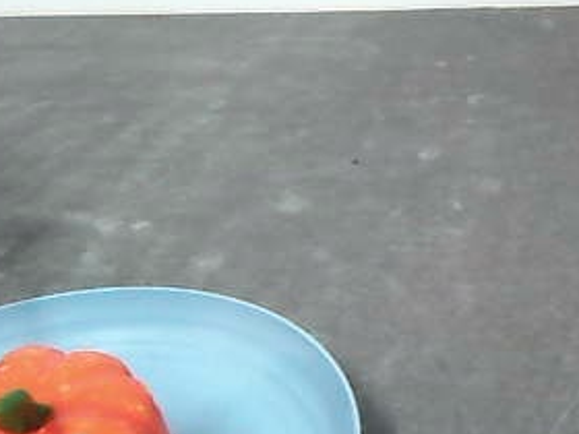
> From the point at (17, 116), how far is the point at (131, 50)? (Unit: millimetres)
My estimate is 130mm.
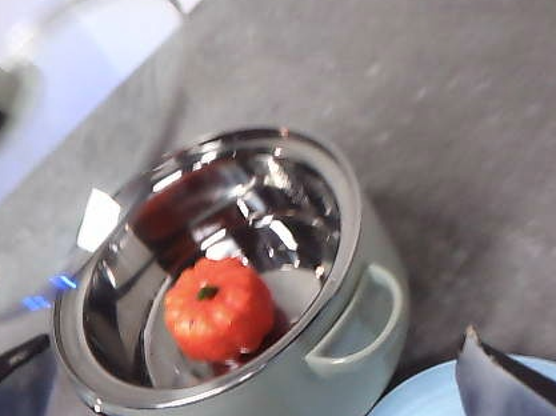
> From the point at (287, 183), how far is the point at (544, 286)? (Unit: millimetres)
My estimate is 202mm.
